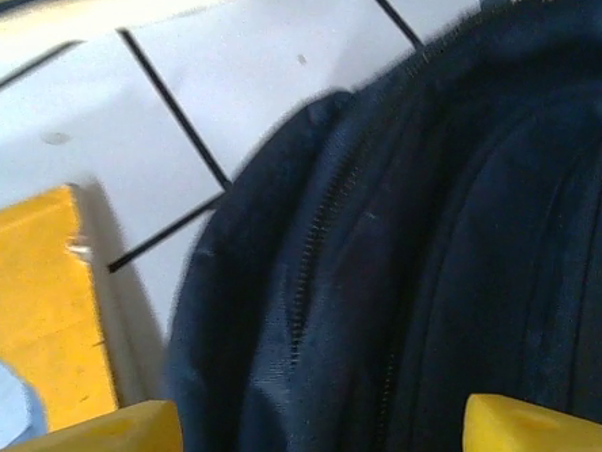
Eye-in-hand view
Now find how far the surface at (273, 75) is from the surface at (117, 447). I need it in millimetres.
179 millimetres
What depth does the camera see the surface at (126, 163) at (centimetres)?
22.0 centimetres
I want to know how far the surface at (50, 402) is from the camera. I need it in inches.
7.1 inches
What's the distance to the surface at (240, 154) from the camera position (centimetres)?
21.7 centimetres
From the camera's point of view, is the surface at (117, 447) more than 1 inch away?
yes
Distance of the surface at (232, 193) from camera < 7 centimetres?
no
